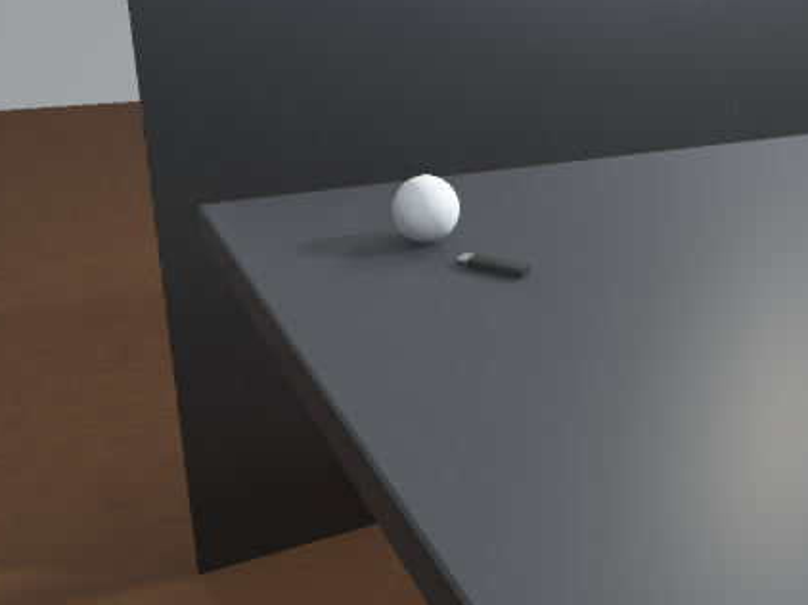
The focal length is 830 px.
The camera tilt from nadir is 66 degrees.
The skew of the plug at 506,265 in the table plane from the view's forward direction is 59 degrees.
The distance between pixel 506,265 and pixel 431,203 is 7.6 centimeters.
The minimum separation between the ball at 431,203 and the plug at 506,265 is 3.0 centimeters.
